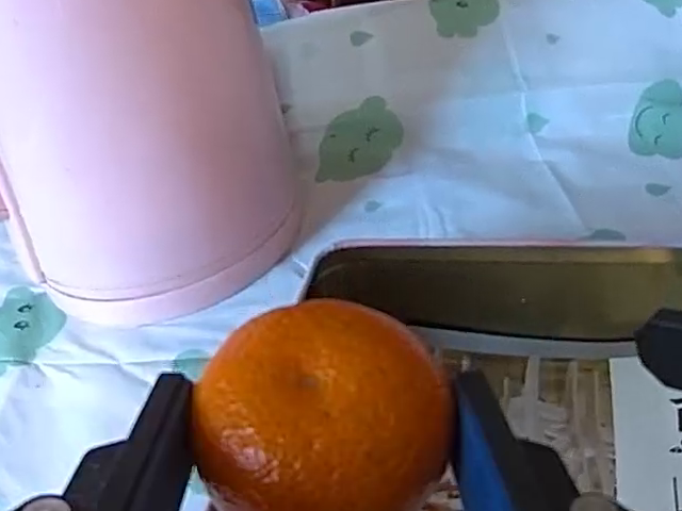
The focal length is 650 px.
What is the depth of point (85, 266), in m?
0.26
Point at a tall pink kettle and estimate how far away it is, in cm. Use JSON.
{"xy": [93, 27], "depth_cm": 21.8}
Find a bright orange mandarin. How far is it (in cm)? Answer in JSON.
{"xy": [321, 425], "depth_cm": 9.7}
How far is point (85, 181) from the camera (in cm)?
24.3
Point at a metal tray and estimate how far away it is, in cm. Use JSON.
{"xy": [508, 283], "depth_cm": 20.6}
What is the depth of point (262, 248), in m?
0.28
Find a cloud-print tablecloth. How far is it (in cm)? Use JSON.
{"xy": [552, 113], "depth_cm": 34.4}
